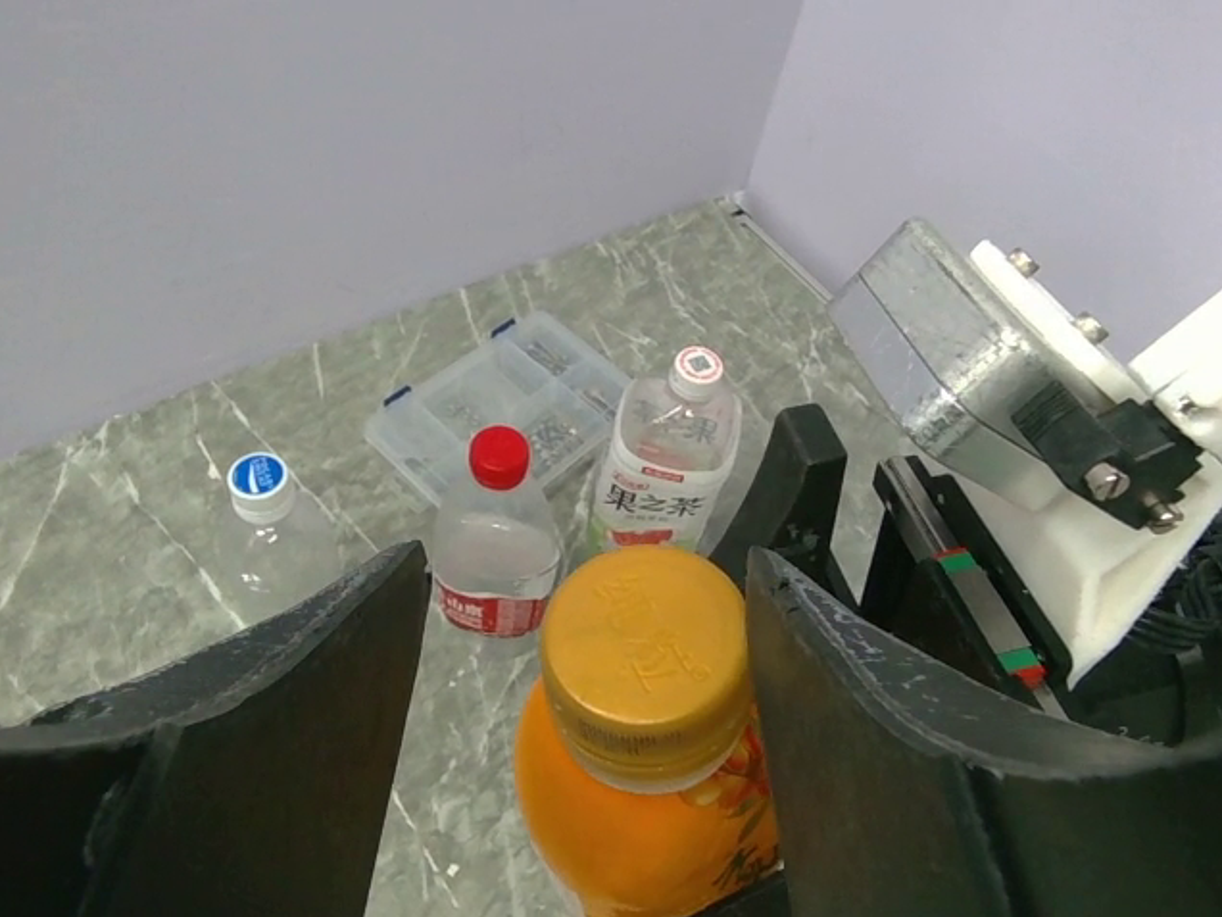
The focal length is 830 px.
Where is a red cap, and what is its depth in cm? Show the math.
Position in the image: (500, 452)
Edge pixels: (499, 425), (499, 489)
Apparent size = 489 - 425 = 64 px
Actual size ≈ 3.3 cm
Depth = focal length · actual size / apparent size = 830 · 3.3 / 64 = 42.8 cm
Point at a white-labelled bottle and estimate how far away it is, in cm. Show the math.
Position in the image: (279, 552)
Edge pixels: (221, 555), (315, 507)
Apparent size = √((315 - 221)² + (555 - 507)²) = 106 px
Actual size ≈ 5.6 cm
Depth = focal length · actual size / apparent size = 830 · 5.6 / 106 = 43.8 cm
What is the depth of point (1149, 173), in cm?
62.4
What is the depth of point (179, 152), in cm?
55.7
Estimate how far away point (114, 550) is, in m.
0.609
